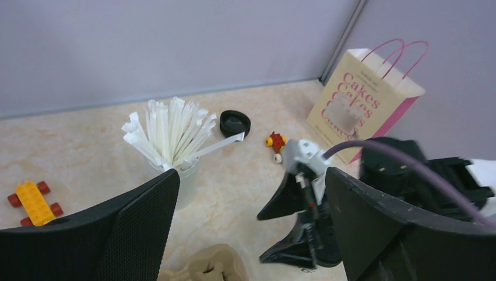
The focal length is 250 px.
The along-axis distance from the fingertips to the cup at pixel [188, 187] works out to nineteen centimetres.
Compared with the fingertips, the cup at pixel [188, 187] sits off to the side by thirteen centimetres to the left.
